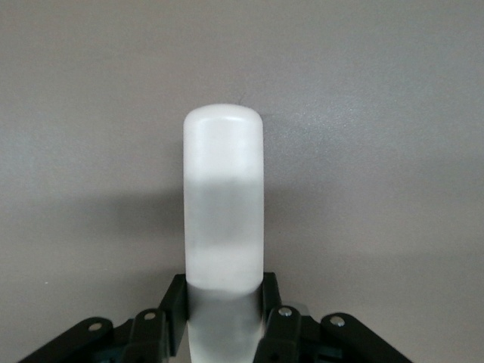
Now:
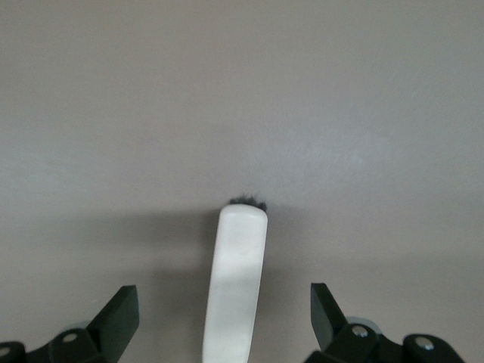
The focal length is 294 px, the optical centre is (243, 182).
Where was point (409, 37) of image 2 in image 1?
out of view
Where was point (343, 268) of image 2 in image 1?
[381, 220]
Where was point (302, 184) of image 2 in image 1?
[319, 107]
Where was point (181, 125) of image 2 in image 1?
[146, 35]
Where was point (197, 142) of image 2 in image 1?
[169, 57]
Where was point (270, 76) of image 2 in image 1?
out of view
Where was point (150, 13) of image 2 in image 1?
out of view
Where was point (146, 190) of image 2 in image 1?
[104, 130]
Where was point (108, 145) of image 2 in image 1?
[46, 70]
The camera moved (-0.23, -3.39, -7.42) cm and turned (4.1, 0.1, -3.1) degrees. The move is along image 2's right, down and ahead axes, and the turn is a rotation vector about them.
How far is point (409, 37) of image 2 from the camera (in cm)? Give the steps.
In image 1: out of view, so can't triangulate
Depth by eye ≈ 25.9 cm
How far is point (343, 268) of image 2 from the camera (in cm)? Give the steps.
In image 1: (381, 220)
Lens distortion: small
With the camera's turn undone = (381, 220) rotated by (-4.1, -0.1, 3.1) degrees = (379, 249)
Shift in x = 379 - 343 = 36 px
Pixels from centre = 379 - 243 = 136 px
Depth = (focal length * move right - pixels from centre * move ahead) / shift = (294 * (-0.23) - 136 * (-7.42)) / 36 = (-67.62 - (-1009.12)) / 36 = 941.5 / 36 = 26.2 cm
